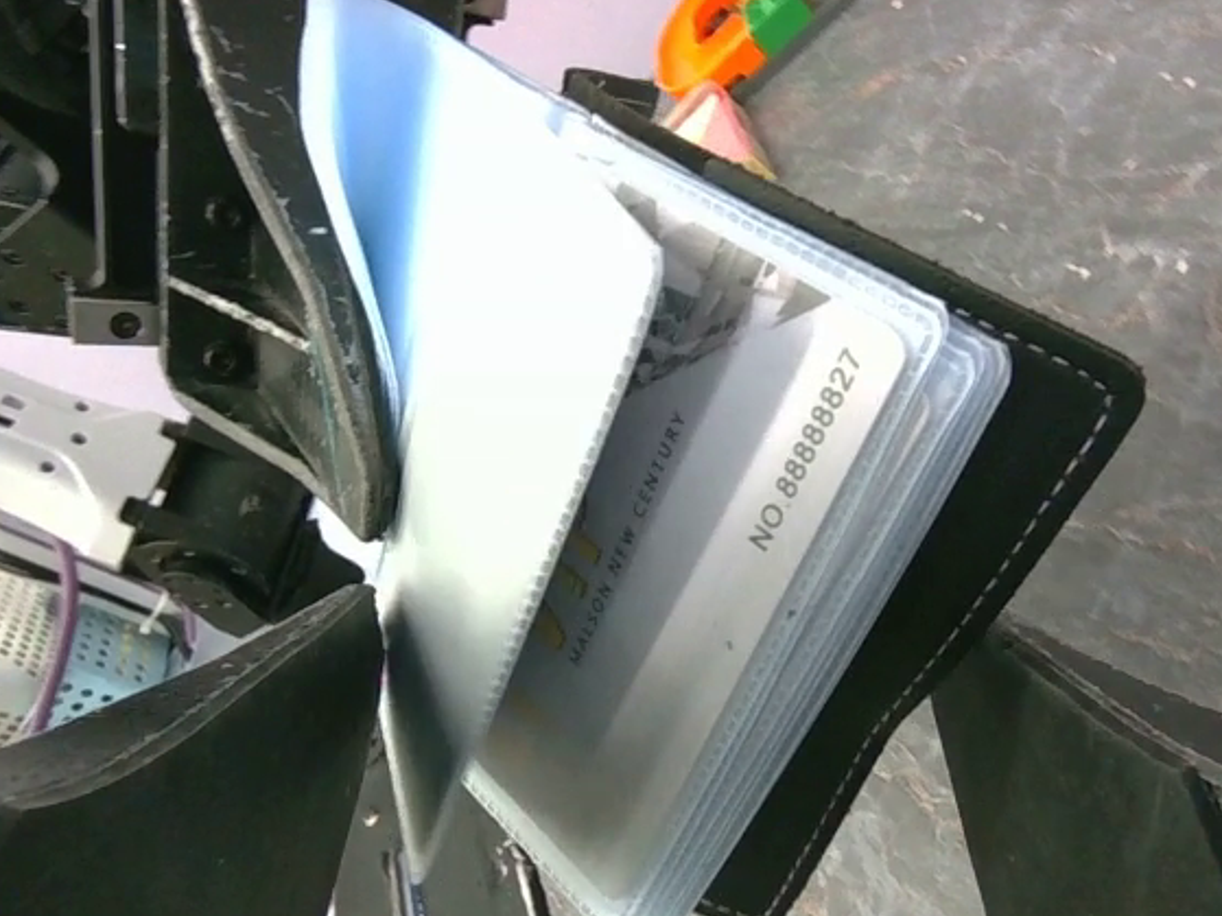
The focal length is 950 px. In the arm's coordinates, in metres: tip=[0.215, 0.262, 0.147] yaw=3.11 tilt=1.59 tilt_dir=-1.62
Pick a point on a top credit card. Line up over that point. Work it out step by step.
Top credit card: pixel (726, 562)
Spot straight below the gripper: (1047, 842)
Error right in the picture ≈ 0.034 m (as if seen from straight overhead; perspective puts the point's pixel left of the landing spot)
Error up in the picture ≈ -0.023 m (as if seen from straight overhead; perspective puts the point's pixel above the landing spot)
Picture right, in the arm's axes = (cos(yaw), sin(yaw)) = (cos(3.11), sin(3.11)) = (-1.000, 0.032)
Picture up, in the arm's axes = (-sin(yaw), cos(yaw)) = (-0.032, -1.000)
Move = error right * picture right + error up * picture up = 0.034 * (-1.000, 0.032) + (-0.023) * (-0.032, -1.000) = (-0.033, 0.024) m
Goal = tip + move = (0.215, 0.262) + (-0.033, 0.024) = (0.182, 0.286) m
Distance to move = sqrt((-0.033)^2 + 0.024^2) = 0.041 m
Already lined up (within 0.02 m)? 0.041 >= 0.02, so no
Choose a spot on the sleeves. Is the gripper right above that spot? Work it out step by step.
Sleeves: pixel (958, 357)
Spot straight below the gripper: (1047, 842)
Error right in the picture ≈ 0.066 m (as if seen from straight overhead; perspective puts the point's pixel left of the landing spot)
Error up in the picture ≈ -0.015 m (as if seen from straight overhead; perspective puts the point's pixel above the landing spot)
Picture right, in the arm's axes = (cos(yaw), sin(yaw)) = (cos(3.11), sin(3.11)) = (-1.000, 0.032)
Picture up, in the arm's axes = (-sin(yaw), cos(yaw)) = (-0.032, -1.000)
Move = error right * picture right + error up * picture up = 0.066 * (-1.000, 0.032) + (-0.015) * (-0.032, -1.000) = (-0.066, 0.017) m
Goal = tip + move = (0.215, 0.262) + (-0.066, 0.017) = (0.149, 0.279) m
Distance to move = sqrt((-0.066)^2 + 0.017^2) = 0.068 m
Lined up (within 0.02 m)? 0.068 >= 0.02, so no
